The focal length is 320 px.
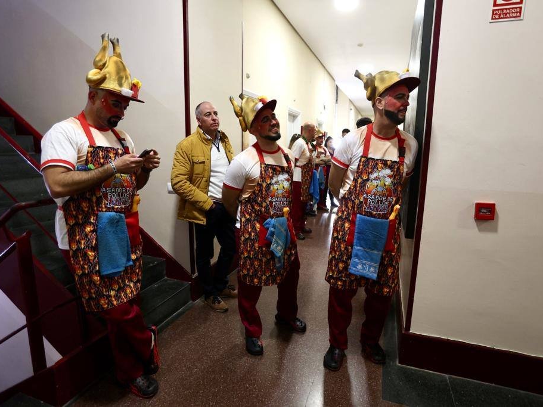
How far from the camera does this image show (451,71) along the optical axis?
1.59 meters

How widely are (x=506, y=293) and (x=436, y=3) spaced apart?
156 cm

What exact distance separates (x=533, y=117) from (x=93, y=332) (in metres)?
2.65

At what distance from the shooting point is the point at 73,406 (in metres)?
1.67

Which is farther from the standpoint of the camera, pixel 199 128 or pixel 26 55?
pixel 26 55

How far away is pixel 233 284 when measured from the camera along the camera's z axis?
3.04 meters

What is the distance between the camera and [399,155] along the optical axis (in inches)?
65.3

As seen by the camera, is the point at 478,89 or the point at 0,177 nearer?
the point at 478,89

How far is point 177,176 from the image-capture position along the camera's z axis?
2354 mm

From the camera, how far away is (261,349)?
2.05 metres

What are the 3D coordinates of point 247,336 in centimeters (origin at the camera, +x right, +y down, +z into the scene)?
(-15, 87, 207)

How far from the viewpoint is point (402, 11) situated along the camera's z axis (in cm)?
470

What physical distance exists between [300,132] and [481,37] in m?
4.96

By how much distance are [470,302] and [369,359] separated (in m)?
0.70

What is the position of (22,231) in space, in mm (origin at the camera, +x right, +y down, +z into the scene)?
(-1719, 193, 2242)

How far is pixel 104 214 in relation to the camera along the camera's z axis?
1493 millimetres

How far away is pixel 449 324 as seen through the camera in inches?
71.9

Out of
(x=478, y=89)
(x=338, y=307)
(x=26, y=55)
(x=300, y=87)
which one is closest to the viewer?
(x=478, y=89)

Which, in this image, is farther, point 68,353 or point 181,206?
point 181,206

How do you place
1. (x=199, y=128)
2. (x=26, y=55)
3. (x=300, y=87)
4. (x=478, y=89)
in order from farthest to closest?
(x=300, y=87)
(x=26, y=55)
(x=199, y=128)
(x=478, y=89)

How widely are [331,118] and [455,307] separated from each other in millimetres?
8782

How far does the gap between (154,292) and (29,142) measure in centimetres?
193

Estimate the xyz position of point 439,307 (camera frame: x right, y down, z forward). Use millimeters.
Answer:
(983, 609, 1828)
